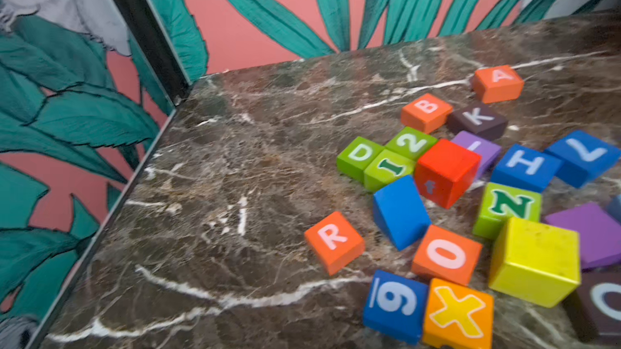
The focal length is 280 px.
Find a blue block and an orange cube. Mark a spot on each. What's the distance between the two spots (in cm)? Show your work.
Blue block: pixel (394, 308), depth ≈ 15.2 cm
Orange cube: pixel (333, 238), depth ≈ 18.6 cm
Gap in the image plane ≈ 4.2 cm
Depth gap = 18.6 - 15.2 = 3.4 cm
Distance = √(gap in the image plane² + depth gap²) = √(4.2² + 3.4²) = 5.4 cm
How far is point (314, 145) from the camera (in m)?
0.270
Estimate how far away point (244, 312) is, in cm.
18.5
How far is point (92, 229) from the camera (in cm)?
32.4
